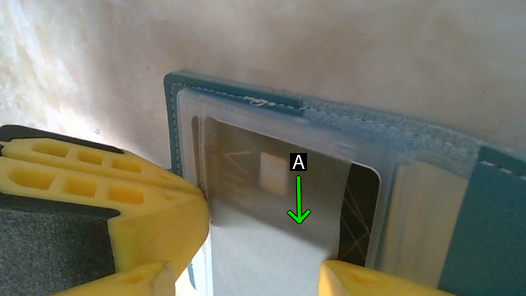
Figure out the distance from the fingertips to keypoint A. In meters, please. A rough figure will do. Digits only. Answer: 0.02
